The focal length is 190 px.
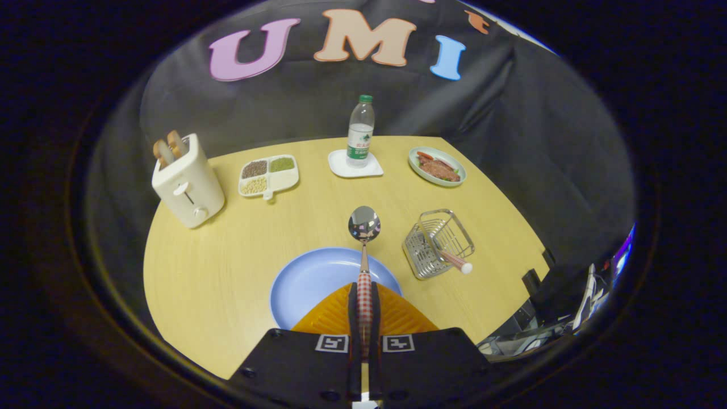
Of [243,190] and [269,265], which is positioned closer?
[269,265]

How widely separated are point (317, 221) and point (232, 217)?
20.2cm

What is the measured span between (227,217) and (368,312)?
39.3 centimetres

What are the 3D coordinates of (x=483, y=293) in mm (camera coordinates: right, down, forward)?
(237, 191, 291)

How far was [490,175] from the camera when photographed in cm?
88.0

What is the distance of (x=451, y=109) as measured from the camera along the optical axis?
0.667m

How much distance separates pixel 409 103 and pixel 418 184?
0.427 metres

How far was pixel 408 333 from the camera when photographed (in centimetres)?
7.2

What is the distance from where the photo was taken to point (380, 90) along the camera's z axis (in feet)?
1.759

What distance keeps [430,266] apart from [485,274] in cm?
16.9

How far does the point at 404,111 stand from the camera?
2.105 feet

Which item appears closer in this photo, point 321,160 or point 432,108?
point 321,160

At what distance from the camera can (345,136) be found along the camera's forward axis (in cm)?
66.7

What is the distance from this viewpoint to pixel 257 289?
0.820 ft

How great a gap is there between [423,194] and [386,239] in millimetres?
196

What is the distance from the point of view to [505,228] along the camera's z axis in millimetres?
432

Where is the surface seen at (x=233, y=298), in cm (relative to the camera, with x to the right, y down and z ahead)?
(-23.0, 17.0, 22.5)

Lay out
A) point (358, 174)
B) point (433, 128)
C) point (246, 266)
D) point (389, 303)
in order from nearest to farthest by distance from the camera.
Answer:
1. point (389, 303)
2. point (246, 266)
3. point (358, 174)
4. point (433, 128)

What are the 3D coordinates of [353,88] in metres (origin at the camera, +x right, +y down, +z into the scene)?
(-0.047, -0.493, 0.507)

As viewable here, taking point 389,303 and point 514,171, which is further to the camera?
point 514,171

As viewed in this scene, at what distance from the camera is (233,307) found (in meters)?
0.214

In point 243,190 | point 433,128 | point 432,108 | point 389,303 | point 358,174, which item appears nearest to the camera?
point 389,303

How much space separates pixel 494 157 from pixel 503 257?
74.5cm
